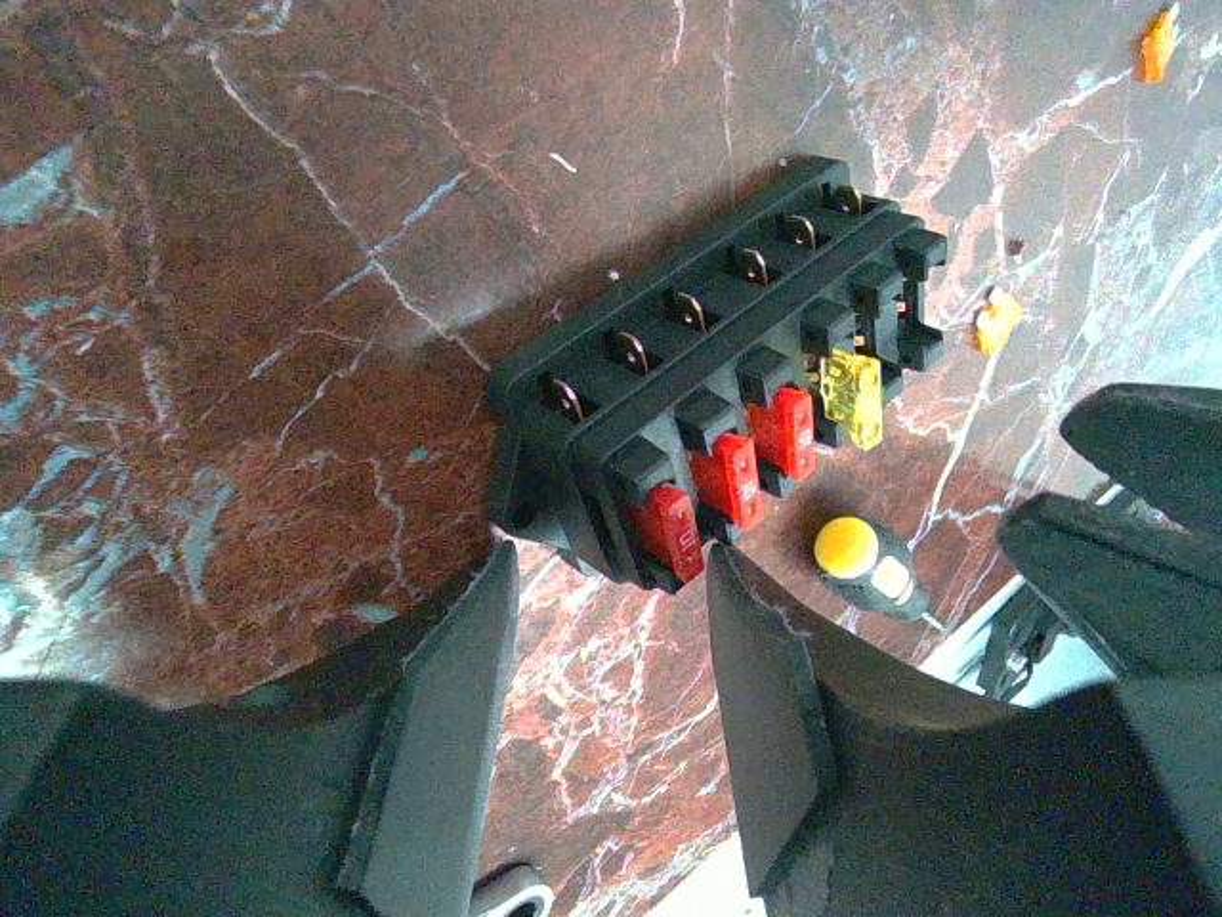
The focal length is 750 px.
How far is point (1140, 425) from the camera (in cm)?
11.8
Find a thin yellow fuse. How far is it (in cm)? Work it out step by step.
Pixel: (850, 377)
Edges: (850, 354), (850, 436)
Size in pixels = 436 − 354 = 82 px
Real size ≈ 1.6 cm
Depth = focal length × real size / size in pixels = 750 × 1.6 / 82 = 14.6 cm
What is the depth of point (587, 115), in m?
0.123
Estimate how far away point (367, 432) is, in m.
0.121
